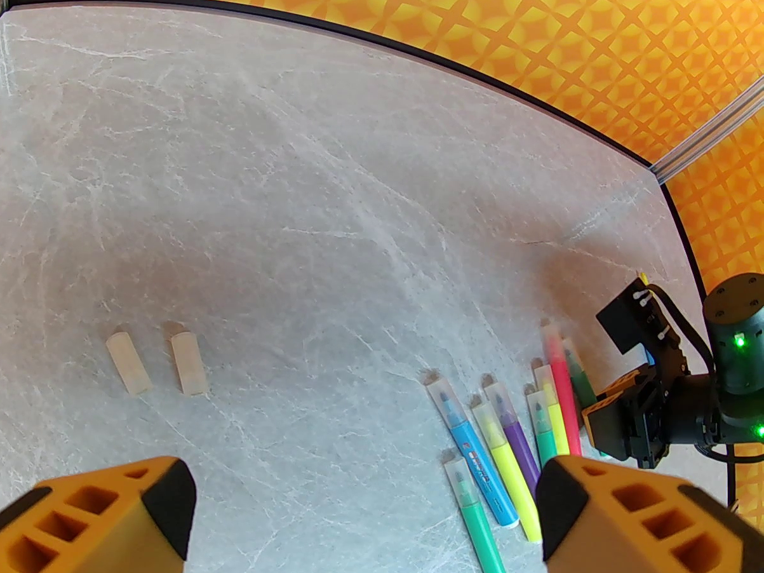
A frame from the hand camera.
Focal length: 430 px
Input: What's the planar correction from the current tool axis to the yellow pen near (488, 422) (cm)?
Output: 10.9 centimeters to the right; 14.9 centimeters down.
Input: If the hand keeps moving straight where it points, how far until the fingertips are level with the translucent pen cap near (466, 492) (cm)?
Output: 9.4 centimeters.
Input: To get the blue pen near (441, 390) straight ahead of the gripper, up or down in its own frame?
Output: Down.
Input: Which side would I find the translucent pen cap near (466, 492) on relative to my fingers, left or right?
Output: Right.
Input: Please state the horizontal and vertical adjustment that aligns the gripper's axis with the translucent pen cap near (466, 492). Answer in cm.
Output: 8.6 centimeters to the right; 17.3 centimeters down.
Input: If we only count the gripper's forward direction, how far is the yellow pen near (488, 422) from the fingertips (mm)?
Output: 139 millimeters.
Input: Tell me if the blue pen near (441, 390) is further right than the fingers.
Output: Yes.
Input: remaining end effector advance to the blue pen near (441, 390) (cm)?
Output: 15.3 centimeters.
